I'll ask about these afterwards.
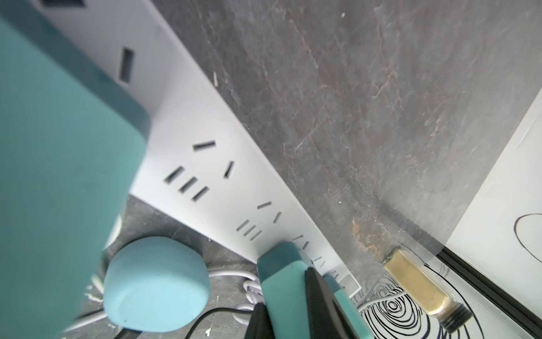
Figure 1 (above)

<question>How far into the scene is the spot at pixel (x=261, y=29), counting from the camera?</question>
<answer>Somewhere near 7.2cm.</answer>
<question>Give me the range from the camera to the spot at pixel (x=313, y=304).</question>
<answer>The camera is 7.2cm from the spot at pixel (x=313, y=304).</answer>
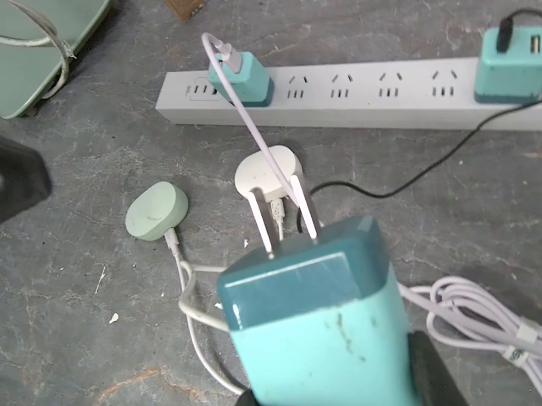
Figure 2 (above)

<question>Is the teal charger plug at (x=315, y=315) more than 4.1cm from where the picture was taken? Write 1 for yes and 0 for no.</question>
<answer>1</answer>
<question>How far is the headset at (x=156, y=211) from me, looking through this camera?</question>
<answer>It's 35.4cm away.</answer>
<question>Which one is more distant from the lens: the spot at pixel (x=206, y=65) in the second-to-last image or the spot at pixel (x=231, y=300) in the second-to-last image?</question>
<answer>The spot at pixel (x=231, y=300) in the second-to-last image is farther.</answer>
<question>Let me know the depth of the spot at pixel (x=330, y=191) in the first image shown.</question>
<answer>Around 13.7cm.</answer>
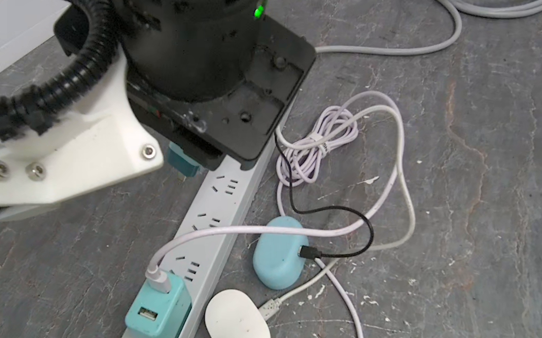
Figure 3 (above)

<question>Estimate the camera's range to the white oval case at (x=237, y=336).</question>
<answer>I'd say 24.4cm.</answer>
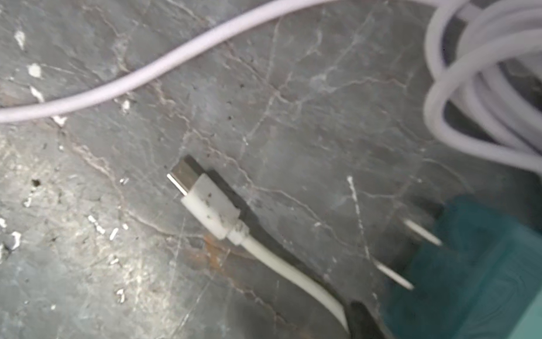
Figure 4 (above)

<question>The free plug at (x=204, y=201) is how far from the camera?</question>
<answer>Maybe 11.3cm.</answer>
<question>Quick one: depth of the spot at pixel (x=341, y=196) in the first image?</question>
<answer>Its depth is about 14.9cm.</answer>
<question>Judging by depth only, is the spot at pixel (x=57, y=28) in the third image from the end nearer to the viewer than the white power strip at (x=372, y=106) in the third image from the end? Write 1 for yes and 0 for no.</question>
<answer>0</answer>
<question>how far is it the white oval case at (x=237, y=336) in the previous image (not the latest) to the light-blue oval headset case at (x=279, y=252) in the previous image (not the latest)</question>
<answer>It comes to 7.1cm.</answer>
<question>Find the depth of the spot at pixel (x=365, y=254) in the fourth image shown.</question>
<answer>13.0cm from the camera.</answer>
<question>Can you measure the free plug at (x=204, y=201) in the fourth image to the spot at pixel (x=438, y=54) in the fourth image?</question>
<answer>~8.1cm</answer>
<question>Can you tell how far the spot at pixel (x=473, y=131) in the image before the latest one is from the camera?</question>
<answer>It's roughly 39.1cm from the lens.</answer>
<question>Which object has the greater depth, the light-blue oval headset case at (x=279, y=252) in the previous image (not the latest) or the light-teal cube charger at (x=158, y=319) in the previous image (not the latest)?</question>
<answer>The light-blue oval headset case sits farther back.</answer>
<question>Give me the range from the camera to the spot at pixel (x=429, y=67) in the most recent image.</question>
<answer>It's 12.3cm away.</answer>
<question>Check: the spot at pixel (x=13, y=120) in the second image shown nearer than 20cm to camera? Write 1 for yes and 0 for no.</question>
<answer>0</answer>
